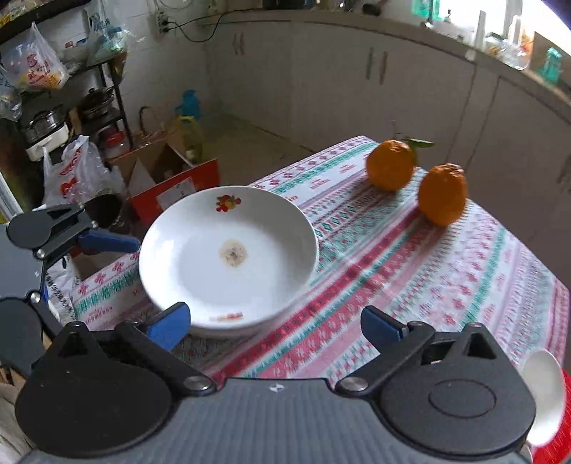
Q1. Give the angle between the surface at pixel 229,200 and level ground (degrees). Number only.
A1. 54

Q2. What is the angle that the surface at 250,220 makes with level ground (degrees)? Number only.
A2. 41

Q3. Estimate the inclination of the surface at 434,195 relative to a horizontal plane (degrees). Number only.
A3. 80

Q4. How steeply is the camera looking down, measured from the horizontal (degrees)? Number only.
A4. 47

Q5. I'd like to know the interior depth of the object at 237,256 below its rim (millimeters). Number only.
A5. 40

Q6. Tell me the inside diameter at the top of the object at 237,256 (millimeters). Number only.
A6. 171

